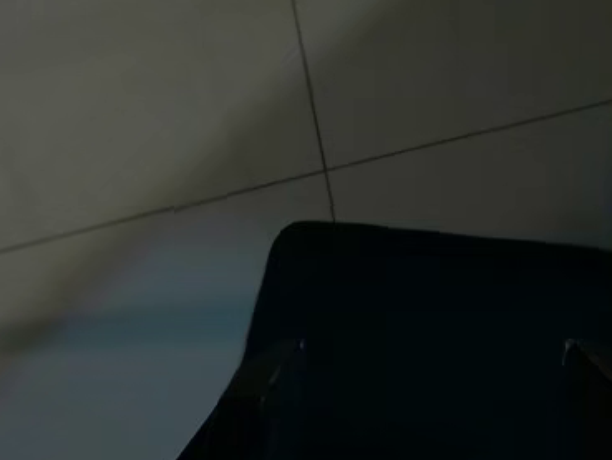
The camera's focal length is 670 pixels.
The camera is separated from the surface at (261, 291) by 80.4 cm.
Along the camera's viewing axis, the surface at (32, 344) is 83.1 cm out.
In the depth comparison of the surface at (10, 170) and the surface at (347, 244), the closer one is the surface at (347, 244).
Measured from the camera, the surface at (607, 100) is 82.6 cm away.
The distance between the lens and the surface at (65, 143) is 94.3 cm.
The camera's distance to the surface at (62, 311) comes out to 84.4 cm.
A string stretched from the surface at (62, 311) to the surface at (10, 170) would measure 22.4 cm.
